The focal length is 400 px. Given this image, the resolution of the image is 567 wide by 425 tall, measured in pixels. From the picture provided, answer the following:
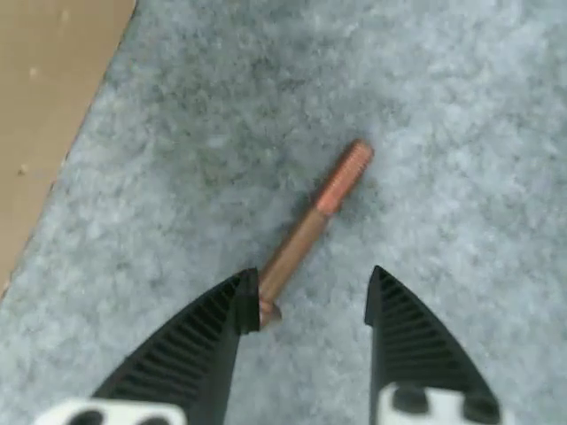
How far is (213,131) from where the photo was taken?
0.143 metres

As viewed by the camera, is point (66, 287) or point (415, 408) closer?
point (415, 408)

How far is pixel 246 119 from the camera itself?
5.61 inches

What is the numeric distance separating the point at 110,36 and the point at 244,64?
0.146 ft

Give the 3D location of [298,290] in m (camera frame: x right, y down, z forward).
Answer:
(0.006, 0.030, 0.153)

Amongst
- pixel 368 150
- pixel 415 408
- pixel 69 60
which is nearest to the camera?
pixel 415 408

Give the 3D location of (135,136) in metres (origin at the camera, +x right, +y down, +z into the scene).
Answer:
(-0.053, -0.027, 0.144)

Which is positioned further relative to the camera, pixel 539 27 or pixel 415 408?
pixel 539 27

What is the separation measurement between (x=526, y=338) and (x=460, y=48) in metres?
0.112

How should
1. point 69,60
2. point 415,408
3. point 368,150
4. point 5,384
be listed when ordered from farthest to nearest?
point 5,384, point 368,150, point 69,60, point 415,408

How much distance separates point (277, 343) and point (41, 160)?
0.349 ft

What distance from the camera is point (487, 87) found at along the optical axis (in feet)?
0.460

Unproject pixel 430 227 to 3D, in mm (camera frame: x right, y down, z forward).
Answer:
(55, 5, 149)

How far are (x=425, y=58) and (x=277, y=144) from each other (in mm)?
59

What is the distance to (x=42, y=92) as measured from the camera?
0.113 metres

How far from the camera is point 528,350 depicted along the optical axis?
157mm

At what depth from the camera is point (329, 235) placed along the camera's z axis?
0.149m

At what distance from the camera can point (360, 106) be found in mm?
141

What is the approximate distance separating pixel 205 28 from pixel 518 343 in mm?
166

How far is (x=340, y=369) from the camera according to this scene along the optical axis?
0.159m

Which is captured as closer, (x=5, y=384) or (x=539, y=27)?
(x=539, y=27)

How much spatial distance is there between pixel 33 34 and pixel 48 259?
87 millimetres

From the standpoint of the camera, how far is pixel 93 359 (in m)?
0.158
